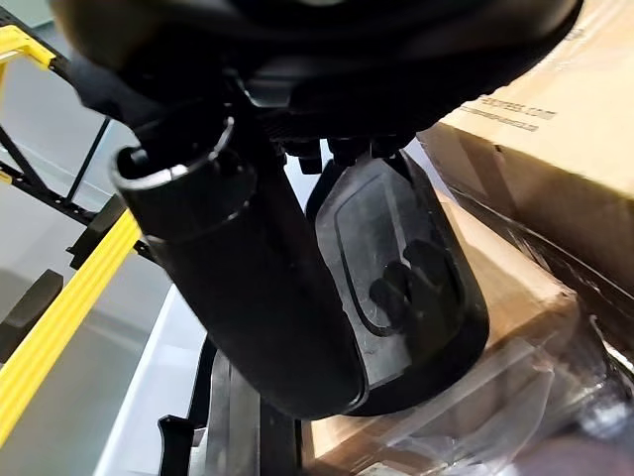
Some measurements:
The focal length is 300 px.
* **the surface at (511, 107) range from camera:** 178 mm
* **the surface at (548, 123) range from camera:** 151 mm
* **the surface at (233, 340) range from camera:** 68 mm
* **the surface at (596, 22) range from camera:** 161 mm
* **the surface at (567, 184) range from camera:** 135 mm
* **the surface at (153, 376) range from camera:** 332 mm
